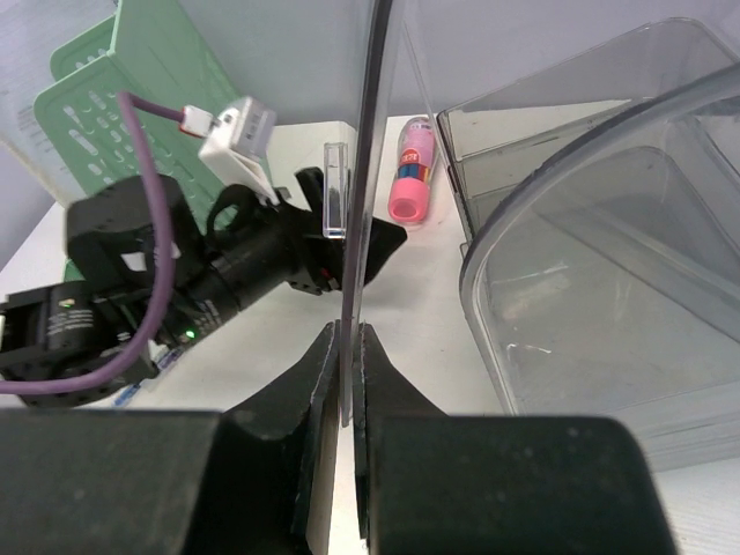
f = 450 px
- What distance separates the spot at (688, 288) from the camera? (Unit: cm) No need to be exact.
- 35 centimeters.
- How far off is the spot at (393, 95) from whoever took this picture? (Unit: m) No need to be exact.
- 0.61 meters.
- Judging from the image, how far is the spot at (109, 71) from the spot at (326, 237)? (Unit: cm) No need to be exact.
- 21 centimeters.
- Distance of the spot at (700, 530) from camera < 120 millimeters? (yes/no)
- No.
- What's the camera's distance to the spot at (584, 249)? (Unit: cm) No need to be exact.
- 39 centimeters.
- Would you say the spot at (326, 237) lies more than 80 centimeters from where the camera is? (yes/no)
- No.
